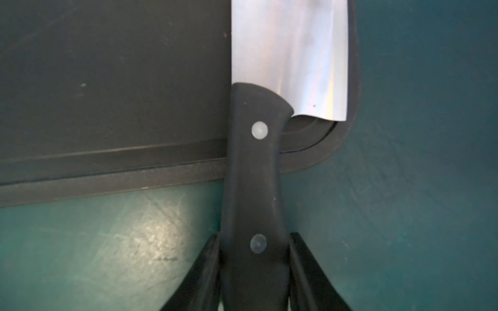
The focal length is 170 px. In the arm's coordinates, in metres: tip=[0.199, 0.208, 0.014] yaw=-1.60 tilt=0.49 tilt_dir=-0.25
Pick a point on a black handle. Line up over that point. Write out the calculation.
Black handle: pixel (255, 271)
Going straight down, the gripper lands at: (249, 249)
Gap right in the picture ≈ 0.000 m
Gap up in the picture ≈ 0.001 m
Picture right, in the arm's axes = (cos(yaw), sin(yaw)) = (cos(-1.60), sin(-1.60)) = (-0.029, -1.000)
Picture up, in the arm's axes = (-sin(yaw), cos(yaw)) = (1.000, -0.029)
Move = gap right × picture right + gap up × picture up = 0.000 × (-0.029, -1.000) + 0.001 × (1.000, -0.029) = (0.001, 0.000) m
New position = tip + move = (0.199, 0.208) + (0.001, 0.000) = (0.200, 0.208) m
Length of the move = √(0.001² + 0.000²) = 0.001 m
Already lined up (within 0.02 m)? 0.001 < 0.02, so yes
